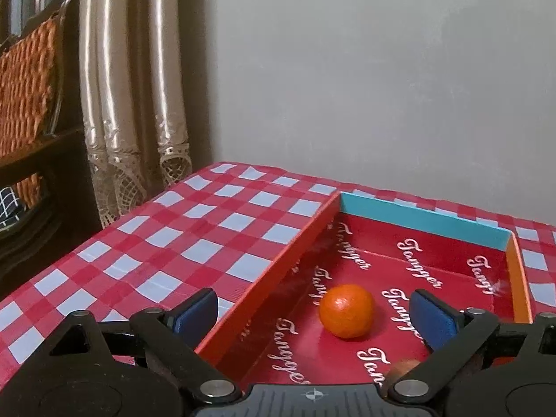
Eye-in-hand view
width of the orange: 0.038m.
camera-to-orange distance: 0.212m.
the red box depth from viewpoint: 0.211m.
